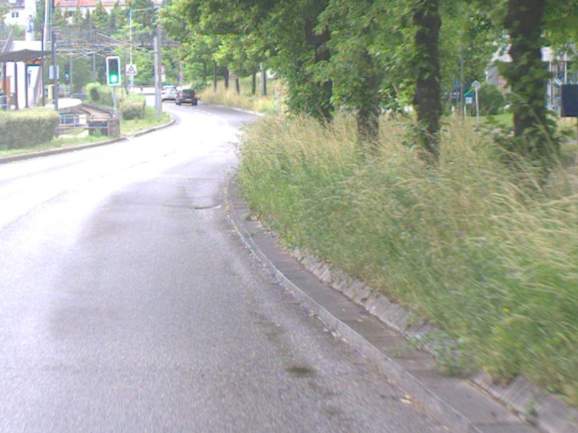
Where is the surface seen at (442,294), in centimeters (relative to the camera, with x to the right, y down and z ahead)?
(100, 51, 1685)

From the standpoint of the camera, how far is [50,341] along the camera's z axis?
57.5ft

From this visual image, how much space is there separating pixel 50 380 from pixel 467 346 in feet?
7.94

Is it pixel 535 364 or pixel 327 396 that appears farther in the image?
pixel 327 396

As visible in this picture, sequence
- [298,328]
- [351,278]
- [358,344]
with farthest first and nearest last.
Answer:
1. [351,278]
2. [298,328]
3. [358,344]

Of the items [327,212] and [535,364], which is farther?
[327,212]

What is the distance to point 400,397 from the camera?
14518 mm

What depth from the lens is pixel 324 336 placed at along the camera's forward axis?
18223 millimetres

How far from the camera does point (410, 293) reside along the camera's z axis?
59.2 ft

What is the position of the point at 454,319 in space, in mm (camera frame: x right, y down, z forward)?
(1015, 628, 15783)

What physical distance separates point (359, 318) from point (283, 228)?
45.0 ft

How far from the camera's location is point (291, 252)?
27.7 meters

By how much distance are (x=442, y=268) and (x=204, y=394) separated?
2.83 m

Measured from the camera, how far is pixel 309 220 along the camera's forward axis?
2867 centimetres

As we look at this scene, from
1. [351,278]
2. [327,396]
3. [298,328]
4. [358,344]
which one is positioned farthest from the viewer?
[351,278]

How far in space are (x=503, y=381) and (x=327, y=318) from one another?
20.9 feet

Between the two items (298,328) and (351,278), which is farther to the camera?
(351,278)

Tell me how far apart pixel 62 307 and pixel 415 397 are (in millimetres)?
6517

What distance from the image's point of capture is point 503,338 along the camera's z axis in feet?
45.8

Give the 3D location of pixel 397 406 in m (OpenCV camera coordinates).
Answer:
(0.60, 1.04, 14.19)

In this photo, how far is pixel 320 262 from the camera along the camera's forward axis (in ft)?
83.4

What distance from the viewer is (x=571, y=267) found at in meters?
12.7

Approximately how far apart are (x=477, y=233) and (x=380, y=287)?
392cm
